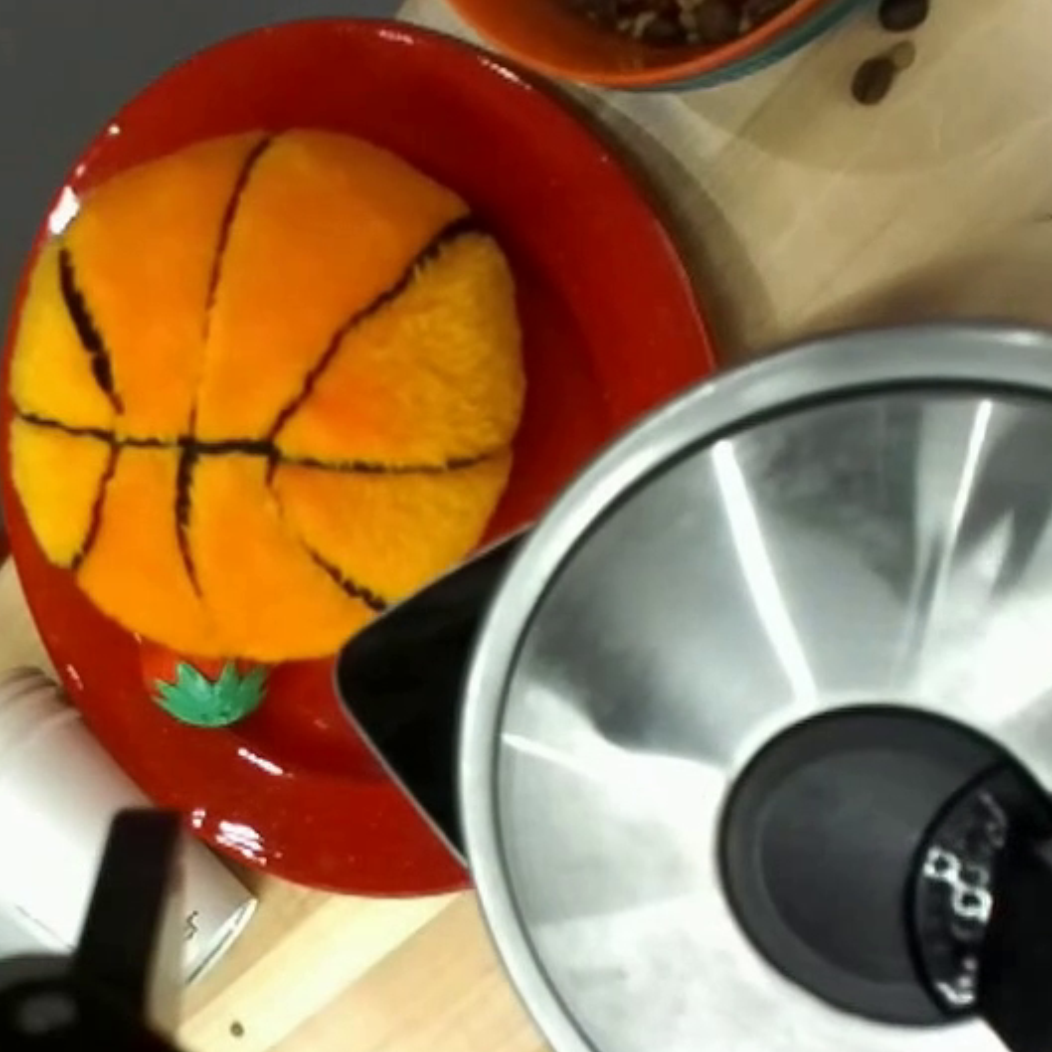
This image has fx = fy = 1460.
Q1. How wide is the orange plush ball located at (x=269, y=331) from the gripper's point of view? Measure in centimetres. Leave out the unit.
A1. 13.4

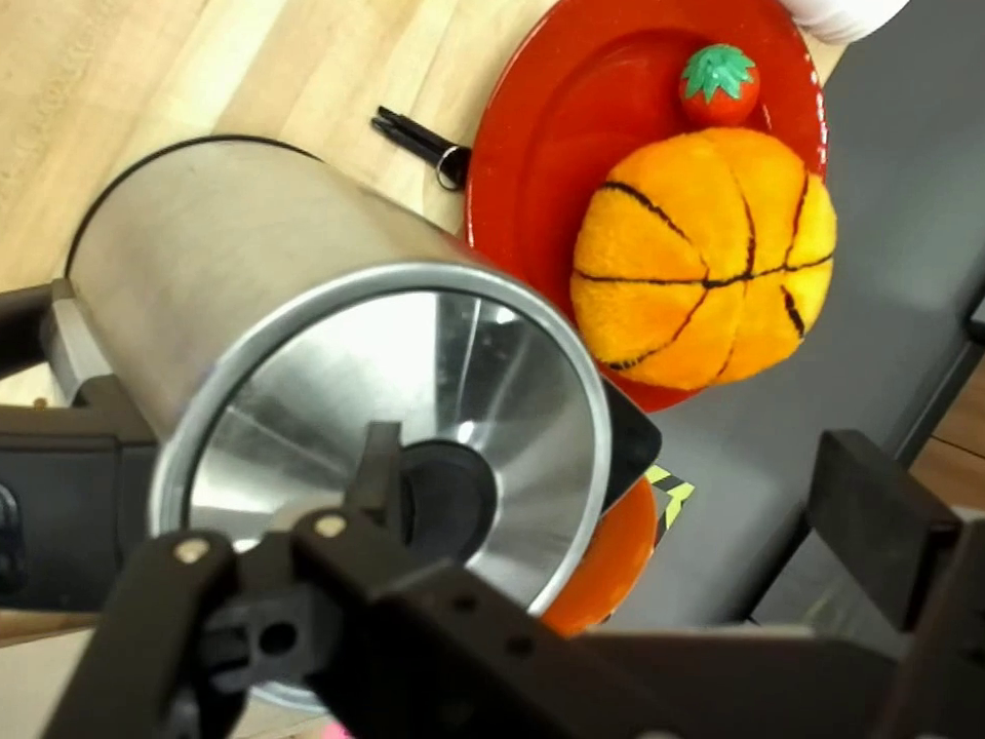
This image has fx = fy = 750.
Q2. How wide is the orange plush pumpkin located at (x=701, y=278) from the gripper's point of view? Measure in centimetres. Leave out the unit.
A2. 13.4

